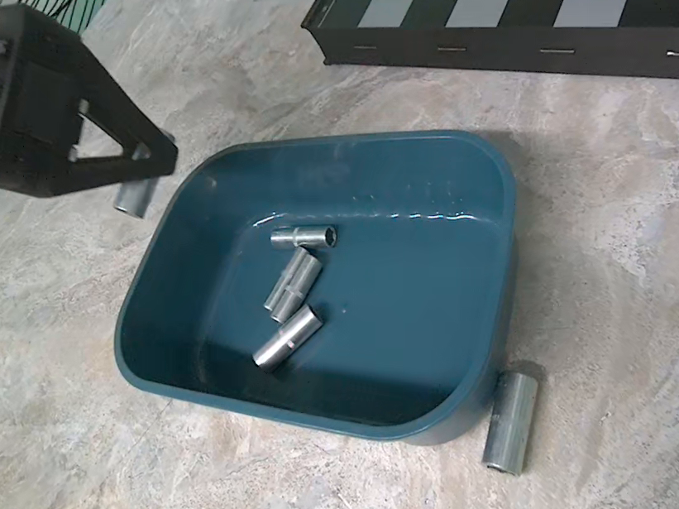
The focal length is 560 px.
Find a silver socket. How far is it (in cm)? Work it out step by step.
Location: (302, 325)
Edge pixels: (257, 364), (314, 314)
Size in the image = √((314 − 257)² + (364 − 314)²) = 76 px
Physical size ≈ 4.7 cm
Depth = focal length × physical size / size in the image = 560 × 4.7 / 76 = 34.6 cm
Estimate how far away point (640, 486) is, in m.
0.254
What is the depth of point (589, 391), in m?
0.280
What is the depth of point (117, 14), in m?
0.668
